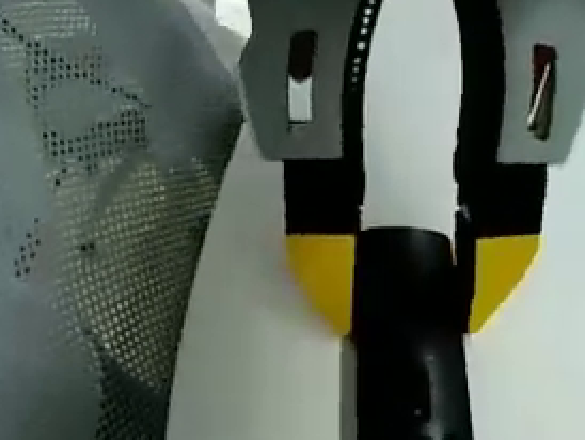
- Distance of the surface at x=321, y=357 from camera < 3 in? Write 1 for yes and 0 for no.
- 0
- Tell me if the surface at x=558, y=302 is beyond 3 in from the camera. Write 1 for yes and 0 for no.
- 1
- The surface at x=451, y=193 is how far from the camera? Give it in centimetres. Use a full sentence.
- The surface at x=451, y=193 has a depth from the camera of 20.4 cm.
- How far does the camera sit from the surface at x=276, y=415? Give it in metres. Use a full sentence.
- The camera is separated from the surface at x=276, y=415 by 0.150 m.
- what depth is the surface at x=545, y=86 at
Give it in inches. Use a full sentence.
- The surface at x=545, y=86 appears at a camera distance of 4.2 in.
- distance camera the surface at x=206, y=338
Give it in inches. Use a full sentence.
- The range from the camera to the surface at x=206, y=338 is 6.8 in.
